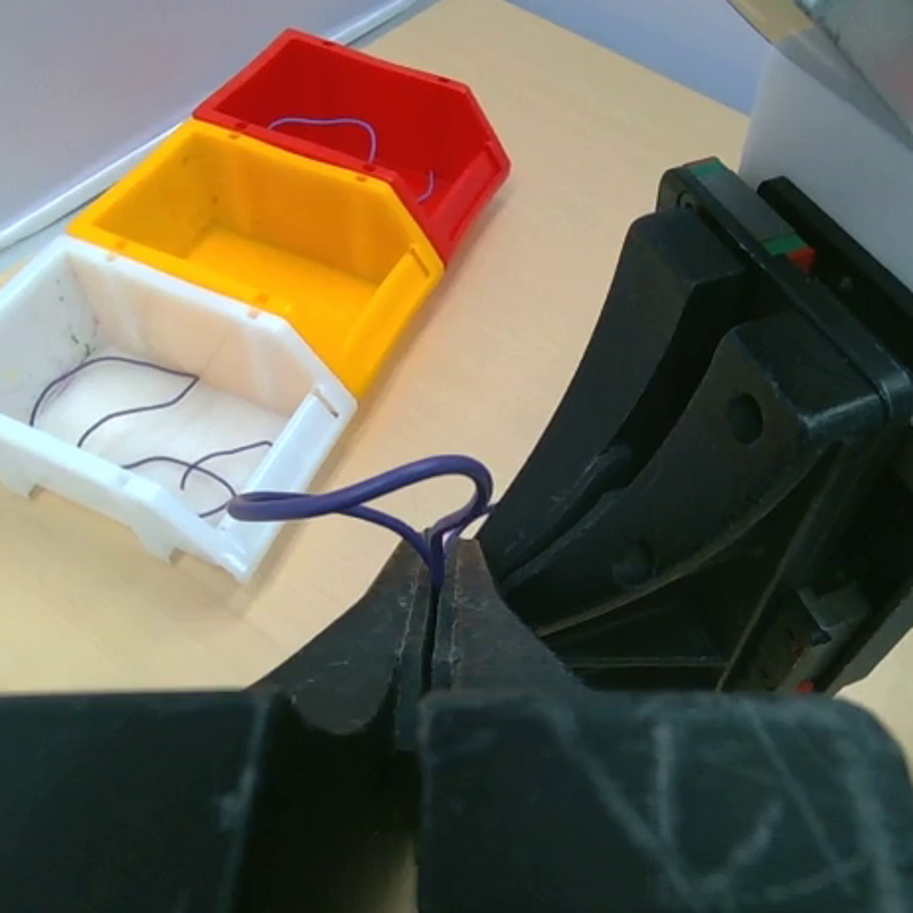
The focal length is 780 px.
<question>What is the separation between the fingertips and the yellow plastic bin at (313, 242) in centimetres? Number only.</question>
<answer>41.4</answer>
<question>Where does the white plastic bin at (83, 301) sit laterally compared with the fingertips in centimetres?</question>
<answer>left by 21.8</answer>
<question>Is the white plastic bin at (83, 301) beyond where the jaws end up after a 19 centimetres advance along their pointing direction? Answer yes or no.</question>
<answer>yes</answer>
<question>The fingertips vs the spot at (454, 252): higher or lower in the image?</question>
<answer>lower</answer>
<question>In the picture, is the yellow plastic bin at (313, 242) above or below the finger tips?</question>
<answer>above</answer>
